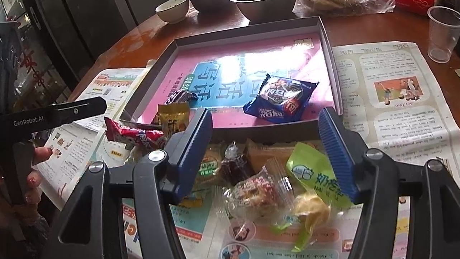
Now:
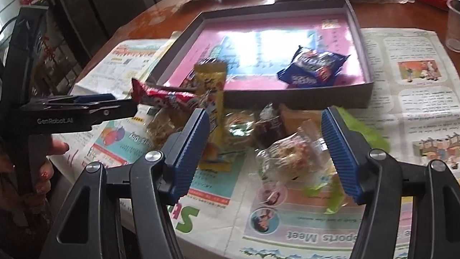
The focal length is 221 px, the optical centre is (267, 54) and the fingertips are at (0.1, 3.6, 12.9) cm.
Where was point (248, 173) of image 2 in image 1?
[216, 211]
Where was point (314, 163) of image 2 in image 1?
[279, 204]
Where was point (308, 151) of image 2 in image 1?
[272, 191]
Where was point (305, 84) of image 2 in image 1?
[272, 118]
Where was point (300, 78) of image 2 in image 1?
[267, 111]
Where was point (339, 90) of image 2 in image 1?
[306, 124]
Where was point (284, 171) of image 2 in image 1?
[250, 210]
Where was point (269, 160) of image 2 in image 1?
[234, 201]
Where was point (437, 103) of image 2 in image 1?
[418, 126]
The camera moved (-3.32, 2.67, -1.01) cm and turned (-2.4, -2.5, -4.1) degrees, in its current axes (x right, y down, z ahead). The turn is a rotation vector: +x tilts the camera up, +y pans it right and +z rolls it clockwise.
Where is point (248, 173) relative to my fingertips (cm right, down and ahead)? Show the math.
Match in image 1: (216, 211)
Lens distortion: too large to triangulate
Depth by eye ≈ 19.9 cm
Right of the camera ≈ -1.9 cm
Down from the camera ≈ 11.9 cm
From the fingertips = (right, down, depth) - fingertips = (-1.9, 11.9, 19.9) - (0.1, 3.6, 12.9) = (-2.0, 8.3, 7.0) cm
Would the fingertips close on that exact spot? no
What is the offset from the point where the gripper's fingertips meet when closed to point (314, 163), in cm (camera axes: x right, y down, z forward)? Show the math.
Match in image 1: (279, 204)
Lens distortion: too large to triangulate
Depth by eye ≈ 17.4 cm
Right of the camera ≈ 4.2 cm
Down from the camera ≈ 9.6 cm
From the fingertips = (right, down, depth) - fingertips = (4.2, 9.6, 17.4) - (0.1, 3.6, 12.9) = (4.1, 6.0, 4.5) cm
Would the fingertips close on that exact spot? no
